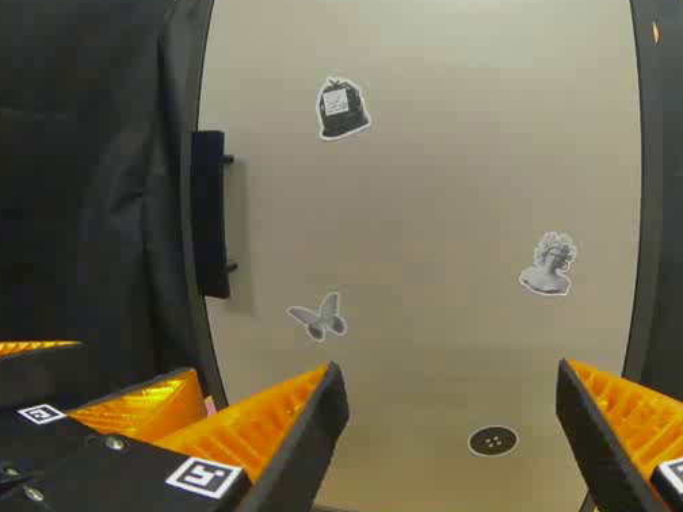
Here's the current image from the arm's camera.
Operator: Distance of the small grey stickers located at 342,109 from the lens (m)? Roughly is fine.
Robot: Roughly 0.31 m.
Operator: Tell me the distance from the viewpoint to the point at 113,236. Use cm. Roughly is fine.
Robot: About 102 cm from the camera.
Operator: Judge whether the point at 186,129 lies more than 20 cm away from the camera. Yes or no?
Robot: yes
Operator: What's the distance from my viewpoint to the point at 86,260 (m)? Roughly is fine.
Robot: Roughly 0.94 m from the viewpoint.
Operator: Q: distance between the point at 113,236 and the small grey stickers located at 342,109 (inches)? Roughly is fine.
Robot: I get 37 in.
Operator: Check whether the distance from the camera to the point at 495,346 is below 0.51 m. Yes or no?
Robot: yes
